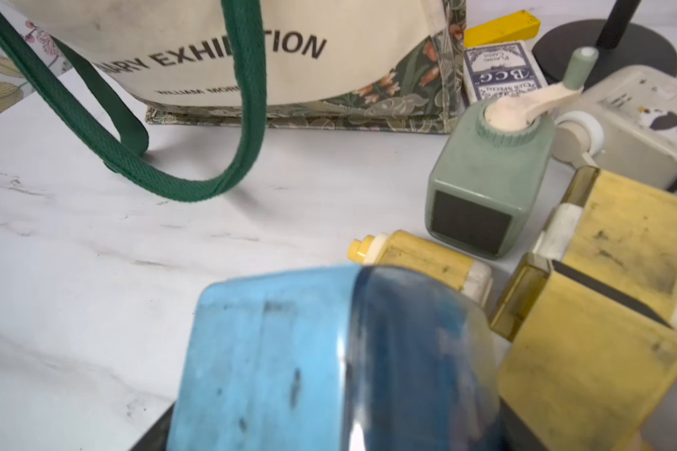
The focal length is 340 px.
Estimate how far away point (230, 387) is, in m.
0.072
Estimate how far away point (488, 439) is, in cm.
7.1
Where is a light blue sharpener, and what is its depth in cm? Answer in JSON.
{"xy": [335, 430], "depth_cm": 5.8}
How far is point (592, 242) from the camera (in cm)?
18.0
